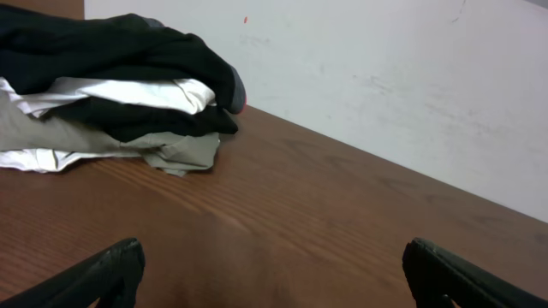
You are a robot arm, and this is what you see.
Input: What left-right shift would put the TCP in line with the white garment at (185, 95)?
Output: 11.1 centimetres to the left
Input: does the tool need to go right to center on the black fabric at (126, 120)
Answer yes or no.
Output: no
Input: How far forward must the end effector still travel before its fingertips draw even with the black fabric at (126, 120)?
Output: about 22.0 centimetres
Input: Where along the depth axis is the white garment at (185, 95), counting from the camera?
Output: about 34.1 centimetres
